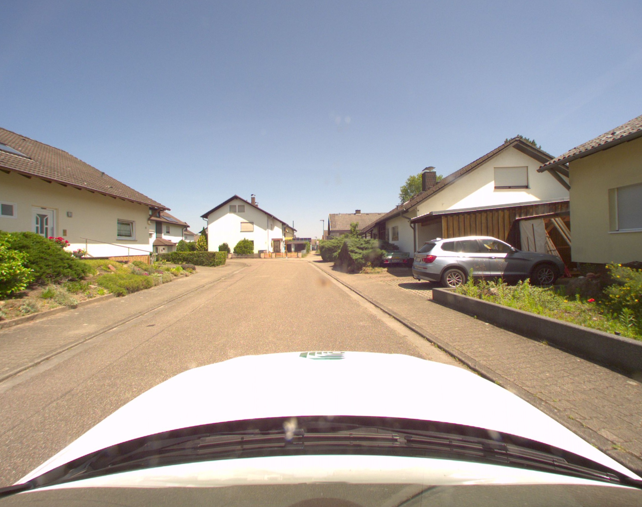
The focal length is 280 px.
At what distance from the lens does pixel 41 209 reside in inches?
431

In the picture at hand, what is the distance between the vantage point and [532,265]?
29.2 ft

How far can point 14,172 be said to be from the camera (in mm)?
9006

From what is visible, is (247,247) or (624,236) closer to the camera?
(624,236)

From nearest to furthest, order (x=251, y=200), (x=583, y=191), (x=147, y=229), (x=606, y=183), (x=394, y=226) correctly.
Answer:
(x=606, y=183) < (x=583, y=191) < (x=147, y=229) < (x=394, y=226) < (x=251, y=200)

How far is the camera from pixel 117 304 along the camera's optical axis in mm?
8046

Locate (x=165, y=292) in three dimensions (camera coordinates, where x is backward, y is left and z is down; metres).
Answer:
(-10.30, 5.73, 1.41)

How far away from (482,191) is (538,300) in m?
11.3

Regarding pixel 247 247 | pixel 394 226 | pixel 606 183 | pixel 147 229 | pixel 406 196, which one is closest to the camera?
pixel 606 183

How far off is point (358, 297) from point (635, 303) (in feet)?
18.8

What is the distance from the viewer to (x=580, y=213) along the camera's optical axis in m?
8.72

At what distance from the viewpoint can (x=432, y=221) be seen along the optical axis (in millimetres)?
13905

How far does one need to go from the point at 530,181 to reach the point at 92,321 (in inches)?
775

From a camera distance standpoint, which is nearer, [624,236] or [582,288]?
[582,288]

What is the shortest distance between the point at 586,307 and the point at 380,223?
1733cm

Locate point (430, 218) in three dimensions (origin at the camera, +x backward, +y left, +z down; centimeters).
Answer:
(-1328, -520, -164)

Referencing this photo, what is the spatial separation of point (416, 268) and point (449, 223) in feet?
12.0

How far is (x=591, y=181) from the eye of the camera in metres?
8.33

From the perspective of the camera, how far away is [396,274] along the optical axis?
13813 millimetres

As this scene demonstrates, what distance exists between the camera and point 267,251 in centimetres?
4254

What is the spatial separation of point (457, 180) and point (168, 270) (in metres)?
16.0

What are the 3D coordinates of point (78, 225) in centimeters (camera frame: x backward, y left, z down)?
(-1251, 1098, -127)

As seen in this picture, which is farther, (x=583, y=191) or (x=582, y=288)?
(x=583, y=191)
